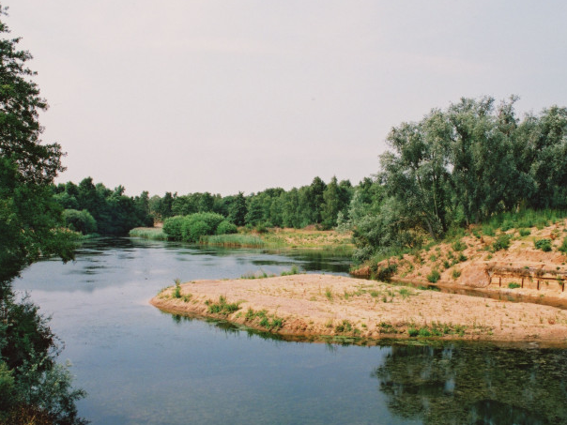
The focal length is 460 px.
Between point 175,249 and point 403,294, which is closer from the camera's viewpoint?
point 403,294

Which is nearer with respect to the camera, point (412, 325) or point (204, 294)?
point (412, 325)

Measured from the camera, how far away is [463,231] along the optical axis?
4278cm

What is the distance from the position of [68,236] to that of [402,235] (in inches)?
1292

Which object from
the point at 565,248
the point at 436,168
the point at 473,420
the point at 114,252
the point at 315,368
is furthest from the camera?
the point at 114,252

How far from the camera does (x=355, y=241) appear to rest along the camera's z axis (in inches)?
1939

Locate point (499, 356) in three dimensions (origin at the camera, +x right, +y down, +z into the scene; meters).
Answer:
(8.28, 5.53, 17.88)

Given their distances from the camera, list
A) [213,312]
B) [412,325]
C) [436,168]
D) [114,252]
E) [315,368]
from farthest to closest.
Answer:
[114,252] → [436,168] → [213,312] → [412,325] → [315,368]

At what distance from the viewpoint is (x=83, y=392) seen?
12.7m

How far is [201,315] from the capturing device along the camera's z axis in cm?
2568

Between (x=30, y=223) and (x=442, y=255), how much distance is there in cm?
3301

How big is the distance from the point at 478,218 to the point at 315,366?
32257mm

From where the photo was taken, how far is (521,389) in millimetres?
14538

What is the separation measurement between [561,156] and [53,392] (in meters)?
45.9

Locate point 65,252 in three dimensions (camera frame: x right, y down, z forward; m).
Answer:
(-8.86, 1.64, 18.69)

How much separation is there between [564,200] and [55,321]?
44.4 m

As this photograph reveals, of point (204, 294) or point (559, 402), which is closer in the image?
point (559, 402)

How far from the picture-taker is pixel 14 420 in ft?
32.4

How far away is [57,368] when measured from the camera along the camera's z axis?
12.0 m

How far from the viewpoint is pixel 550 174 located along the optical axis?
44.2 metres

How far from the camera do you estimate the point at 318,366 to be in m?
17.3

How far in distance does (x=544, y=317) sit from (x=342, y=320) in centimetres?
966

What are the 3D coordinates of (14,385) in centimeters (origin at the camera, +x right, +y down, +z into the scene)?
(-647, 416, 1106)
